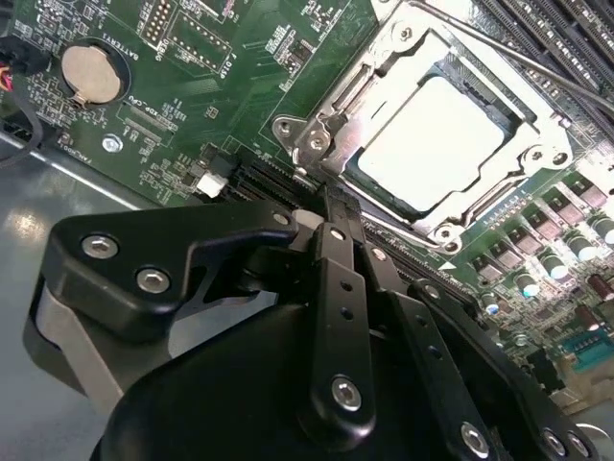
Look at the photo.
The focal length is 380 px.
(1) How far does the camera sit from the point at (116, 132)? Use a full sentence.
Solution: From where the picture was taken, the point at (116, 132) is about 15.1 centimeters away.
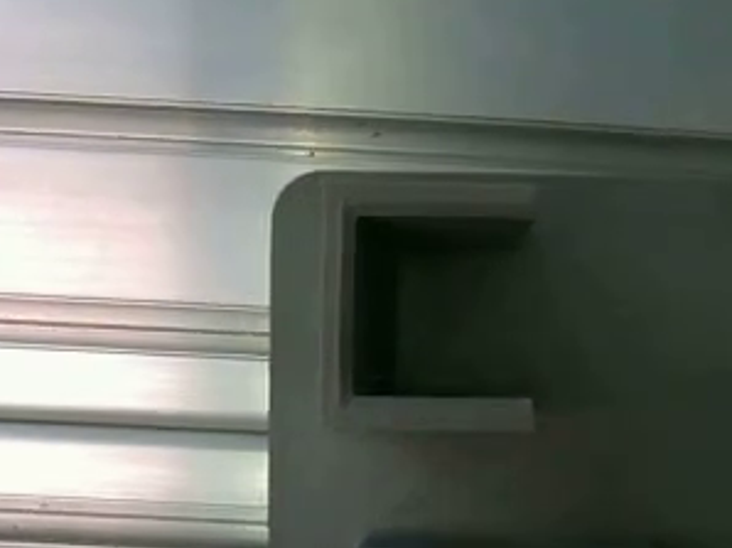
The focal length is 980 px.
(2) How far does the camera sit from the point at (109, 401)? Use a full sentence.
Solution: From where the picture was taken, the point at (109, 401) is about 19.8 centimeters away.
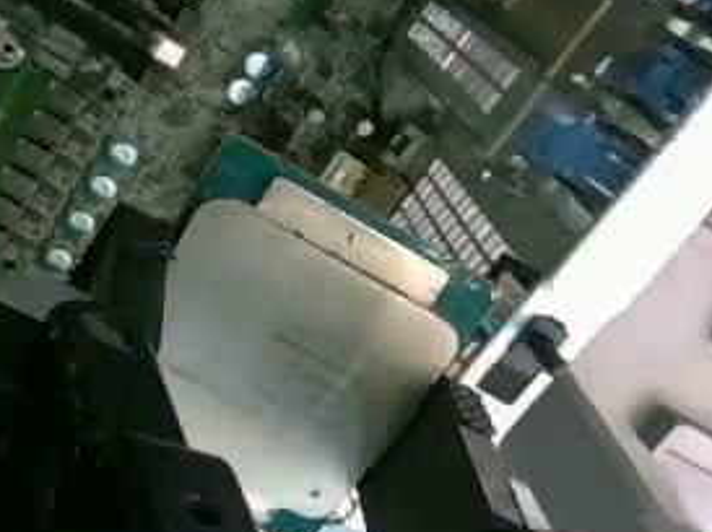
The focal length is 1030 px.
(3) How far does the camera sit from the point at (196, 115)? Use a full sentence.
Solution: From where the picture was taken, the point at (196, 115) is about 32.9 centimeters away.
